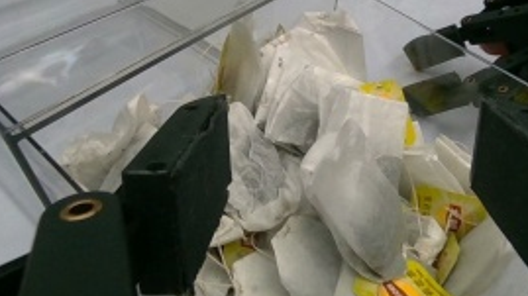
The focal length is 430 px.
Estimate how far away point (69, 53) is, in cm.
28.9
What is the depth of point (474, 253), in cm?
17.5
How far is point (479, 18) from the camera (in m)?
0.29
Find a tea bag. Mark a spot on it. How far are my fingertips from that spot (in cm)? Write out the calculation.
Where the fingertips would meet: at (346, 130), depth ~ 11.4 cm
Tea bag: at (352, 195), depth ~ 14.9 cm
Ahead = object depth - fingertip depth = 14.9 - 11.4 = 3.5 cm
Right of the fingertips ~ 0.5 cm
Down from the fingertips ~ 2.5 cm
Distance = sqrt(ahead**2 + right**2 + down**2) = sqrt(3.5**2 + 0.5**2 + 2.5**2) = 4.3 cm
